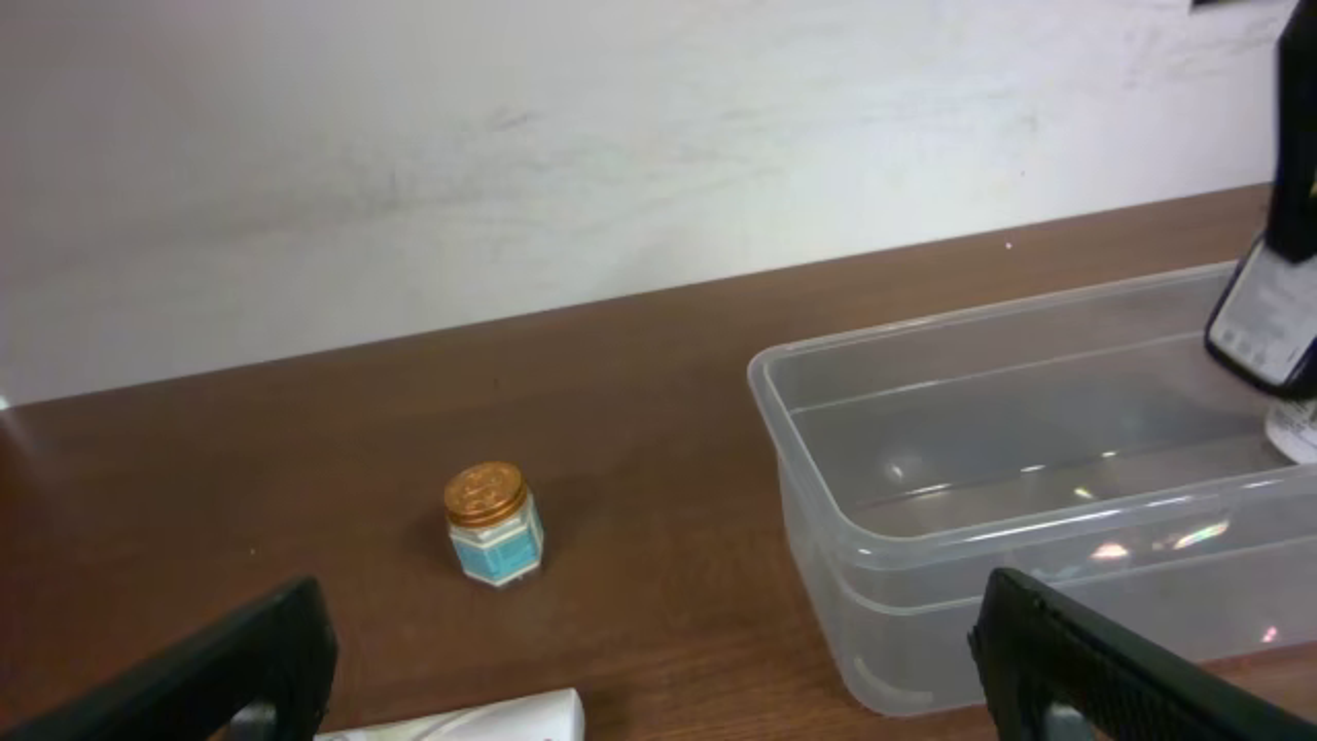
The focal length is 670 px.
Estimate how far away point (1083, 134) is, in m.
0.60
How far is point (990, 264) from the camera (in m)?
0.57
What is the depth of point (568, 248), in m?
0.60
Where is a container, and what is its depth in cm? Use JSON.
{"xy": [1025, 435], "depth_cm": 33.8}
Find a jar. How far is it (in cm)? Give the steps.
Pixel: (496, 532)
Edges: (476, 465), (510, 581)
Span in the image = √((510 - 476)² + (581 - 465)²) = 121 px
True span ≈ 6.0 cm
Distance from the camera = focal length × true span / span in the image = 670 × 6.0 / 121 = 33.2 cm
